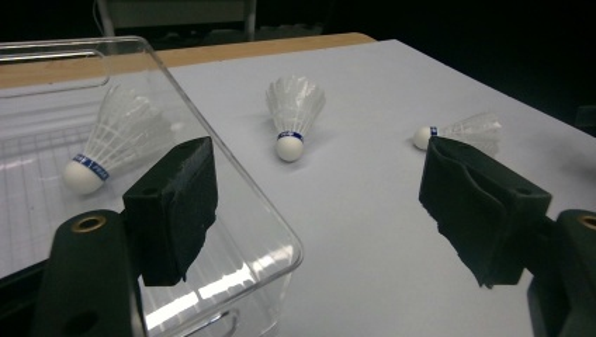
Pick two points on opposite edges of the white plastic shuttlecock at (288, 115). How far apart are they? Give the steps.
Physical span ≈ 4.8 cm
Opposite edges: (268, 106), (310, 126)
Span in pixels = √((310 − 268)² + (126 − 106)²) = 47 px
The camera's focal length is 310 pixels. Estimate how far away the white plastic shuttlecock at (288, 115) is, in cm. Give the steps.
Depth = focal length × physical span / span in pixels = 310 × 4.8 / 47 = 31.7 cm
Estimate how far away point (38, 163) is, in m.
0.244
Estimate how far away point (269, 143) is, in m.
0.314
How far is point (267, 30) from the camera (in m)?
2.326
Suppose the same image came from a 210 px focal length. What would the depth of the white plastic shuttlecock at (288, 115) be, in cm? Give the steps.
Depth = focal length × physical span / span in pixels = 210 × 4.8 / 47 = 21.4 cm
